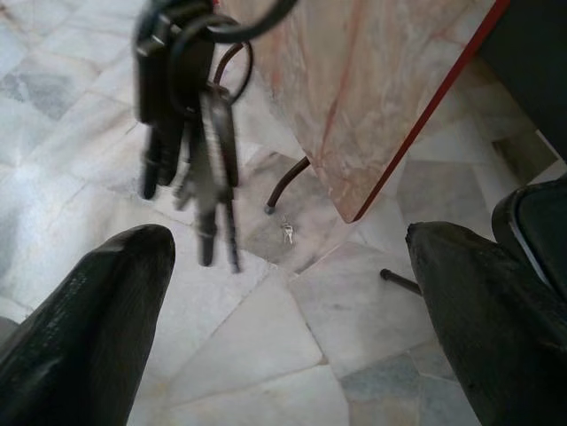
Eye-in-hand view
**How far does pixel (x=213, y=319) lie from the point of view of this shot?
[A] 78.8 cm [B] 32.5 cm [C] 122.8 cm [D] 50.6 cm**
A

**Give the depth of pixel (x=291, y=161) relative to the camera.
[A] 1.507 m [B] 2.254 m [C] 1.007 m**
C

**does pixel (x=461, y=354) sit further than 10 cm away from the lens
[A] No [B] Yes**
A

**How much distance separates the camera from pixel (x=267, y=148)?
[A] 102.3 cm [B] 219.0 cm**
A

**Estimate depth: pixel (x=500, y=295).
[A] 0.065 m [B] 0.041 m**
A

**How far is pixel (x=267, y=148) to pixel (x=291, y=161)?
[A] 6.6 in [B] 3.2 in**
B

